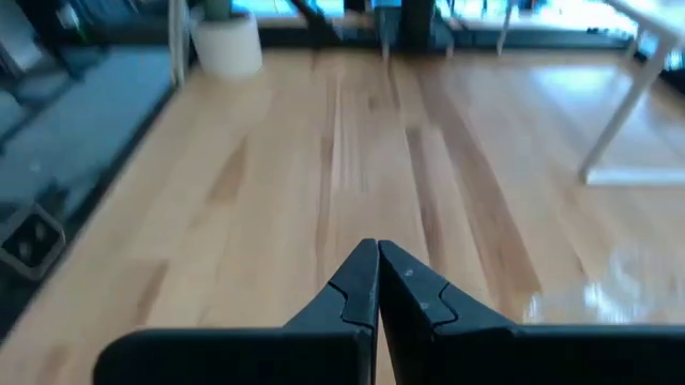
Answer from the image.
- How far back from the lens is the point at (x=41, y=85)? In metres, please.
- approx. 0.509 m
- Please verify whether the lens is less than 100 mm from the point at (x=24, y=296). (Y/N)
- N
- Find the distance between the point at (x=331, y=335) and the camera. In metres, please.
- approx. 0.035 m
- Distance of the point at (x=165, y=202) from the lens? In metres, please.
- approx. 0.341 m
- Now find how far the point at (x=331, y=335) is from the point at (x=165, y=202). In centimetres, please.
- approx. 35.6 cm
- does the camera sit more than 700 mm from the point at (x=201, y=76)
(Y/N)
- N
